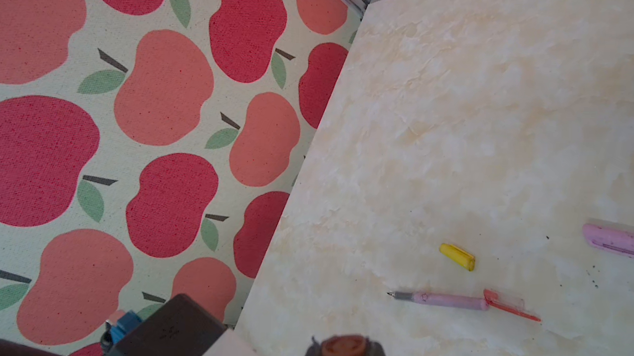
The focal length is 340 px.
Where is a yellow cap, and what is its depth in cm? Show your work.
Position in the image: (457, 257)
Edges: (440, 245), (474, 265)
Apparent size = √((474 - 440)² + (265 - 245)²) = 39 px
Physical size ≈ 4.0 cm
Distance from the camera = focal length · physical size / apparent size = 340 · 4.0 / 39 = 34.9 cm
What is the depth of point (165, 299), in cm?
63.4
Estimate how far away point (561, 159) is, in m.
0.324
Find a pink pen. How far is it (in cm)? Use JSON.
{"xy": [439, 298], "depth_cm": 35.8}
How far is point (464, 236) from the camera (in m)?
0.370
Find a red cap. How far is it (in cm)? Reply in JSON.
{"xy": [509, 305], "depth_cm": 31.3}
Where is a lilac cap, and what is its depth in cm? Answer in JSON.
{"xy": [631, 243], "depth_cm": 25.5}
